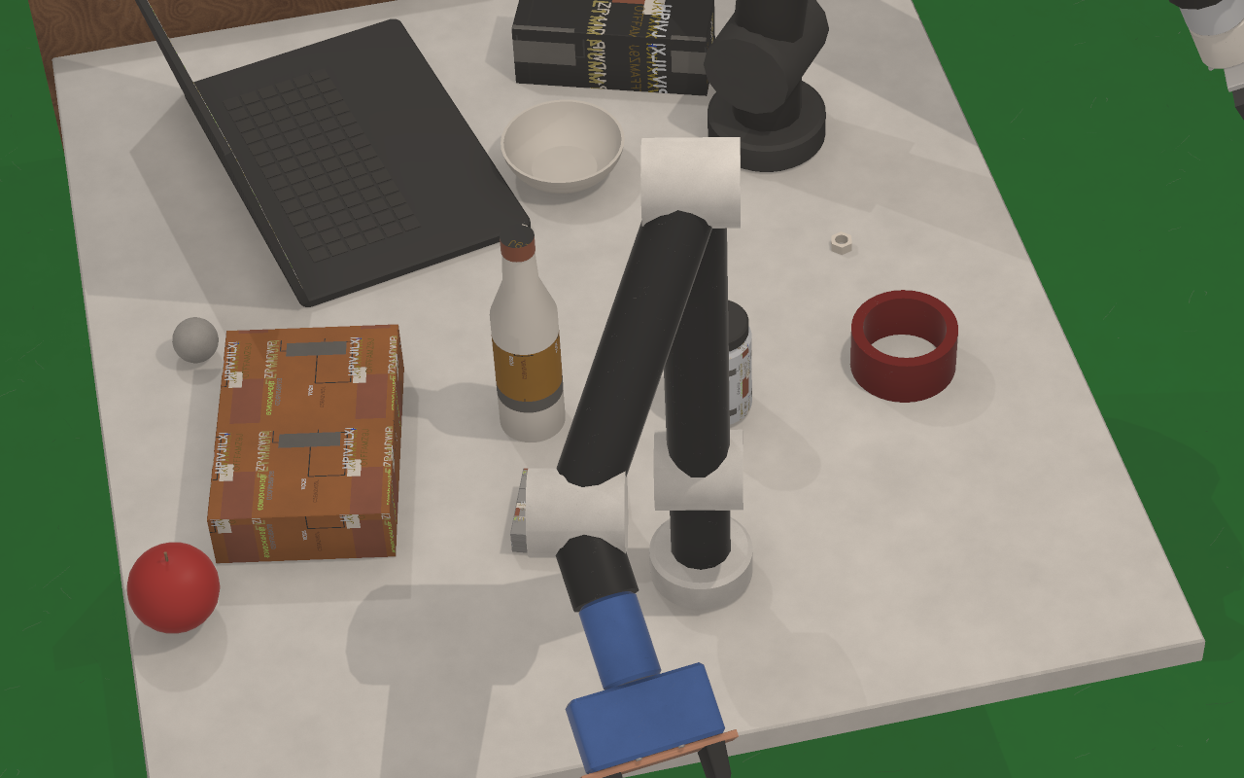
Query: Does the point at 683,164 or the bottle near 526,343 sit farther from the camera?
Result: bottle near 526,343
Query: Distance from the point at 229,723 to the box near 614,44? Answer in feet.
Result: 2.8
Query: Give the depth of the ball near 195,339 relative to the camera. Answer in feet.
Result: 8.9
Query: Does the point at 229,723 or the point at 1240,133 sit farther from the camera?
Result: point at 1240,133
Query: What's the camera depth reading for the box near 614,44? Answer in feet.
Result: 9.6
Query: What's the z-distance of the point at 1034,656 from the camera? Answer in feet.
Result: 8.1
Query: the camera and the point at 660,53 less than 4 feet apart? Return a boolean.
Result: false
